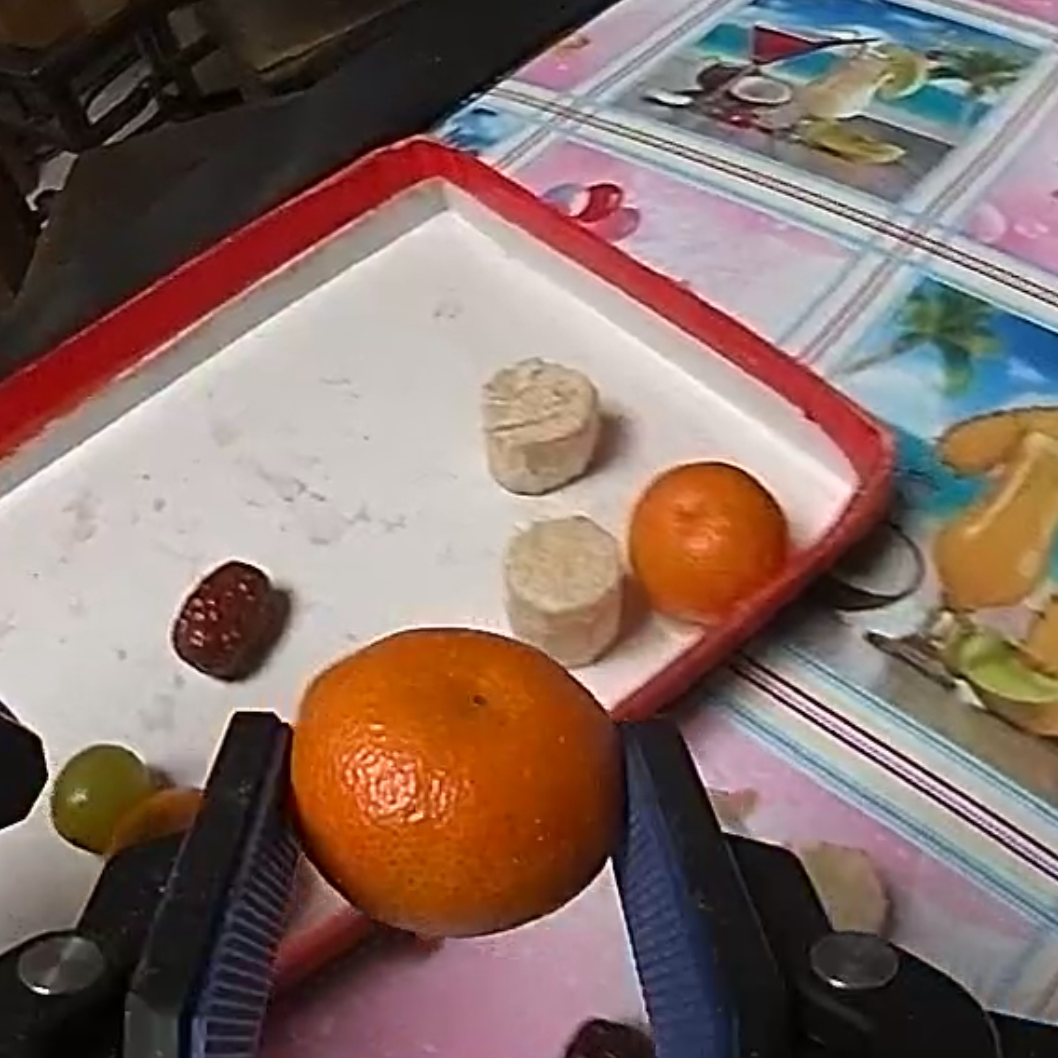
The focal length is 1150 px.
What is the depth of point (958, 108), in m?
0.370
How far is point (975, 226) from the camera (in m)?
0.328
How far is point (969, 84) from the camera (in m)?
0.377
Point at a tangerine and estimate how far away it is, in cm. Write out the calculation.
Position in the image: (455, 781)
Edges: (291, 783), (623, 783)
Size in the image = 623 - 291 = 332 px
Real size ≈ 3.3 cm
Depth = focal length · real size / size in the image = 1150 · 3.3 / 332 = 11.4 cm
